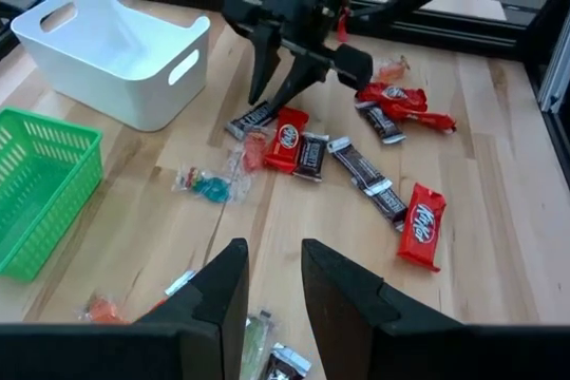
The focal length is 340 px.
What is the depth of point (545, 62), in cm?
48.1
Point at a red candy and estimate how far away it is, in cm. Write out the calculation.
Position in the image: (439, 121)
Opposite edges: (382, 109), (455, 126)
Span in pixels = √((455 − 382)² + (126 − 109)²) = 75 px
True span ≈ 8.6 cm
Distance = focal length × true span / span in pixels = 340 × 8.6 / 75 = 39.0 cm
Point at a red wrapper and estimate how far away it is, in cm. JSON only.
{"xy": [428, 201], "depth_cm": 33.9}
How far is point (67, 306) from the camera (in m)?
0.285
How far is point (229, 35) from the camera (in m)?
0.515
